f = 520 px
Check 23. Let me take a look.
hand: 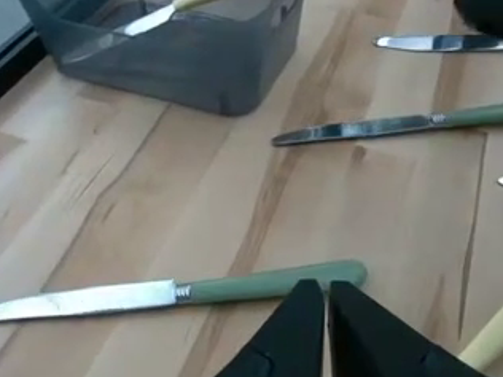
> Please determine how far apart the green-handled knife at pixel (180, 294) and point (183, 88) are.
16.5 cm.
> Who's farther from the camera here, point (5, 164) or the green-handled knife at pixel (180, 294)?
Point (5, 164).
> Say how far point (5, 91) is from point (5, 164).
8.2 cm.
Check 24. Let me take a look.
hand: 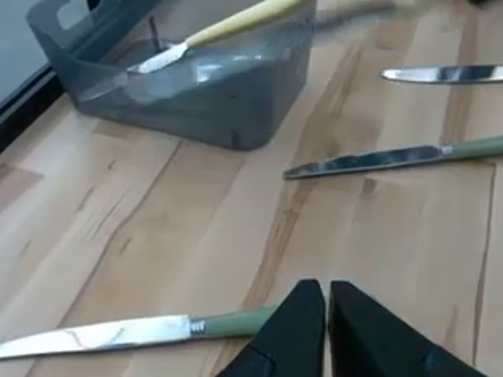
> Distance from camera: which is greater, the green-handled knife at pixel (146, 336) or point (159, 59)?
Point (159, 59).
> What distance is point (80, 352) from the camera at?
28.4 cm.
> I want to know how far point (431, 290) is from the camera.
29.5 cm.
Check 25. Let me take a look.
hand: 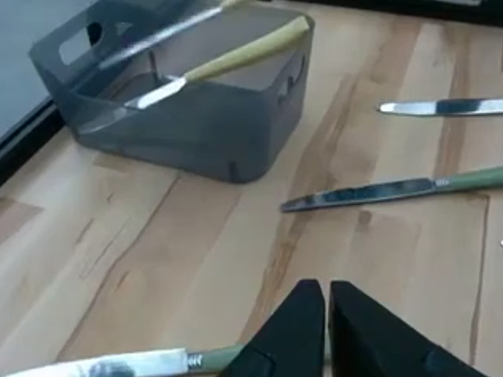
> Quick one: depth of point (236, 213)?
37.3 cm.
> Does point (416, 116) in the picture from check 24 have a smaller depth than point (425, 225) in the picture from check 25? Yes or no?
No.
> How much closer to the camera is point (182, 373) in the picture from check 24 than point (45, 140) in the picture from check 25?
17.5 cm.
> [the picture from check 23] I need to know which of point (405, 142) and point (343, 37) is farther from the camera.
Point (343, 37).
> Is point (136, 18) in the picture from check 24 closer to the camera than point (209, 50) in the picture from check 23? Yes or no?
No.
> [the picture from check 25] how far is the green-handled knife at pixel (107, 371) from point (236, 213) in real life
13.8 cm.
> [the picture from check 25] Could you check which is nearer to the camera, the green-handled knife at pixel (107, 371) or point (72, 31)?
The green-handled knife at pixel (107, 371).
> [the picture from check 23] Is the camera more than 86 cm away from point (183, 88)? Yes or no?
No.
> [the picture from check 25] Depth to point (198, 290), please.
32.6 cm.
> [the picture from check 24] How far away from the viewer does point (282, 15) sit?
39.5 cm.
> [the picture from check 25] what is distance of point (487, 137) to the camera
42.1 cm.
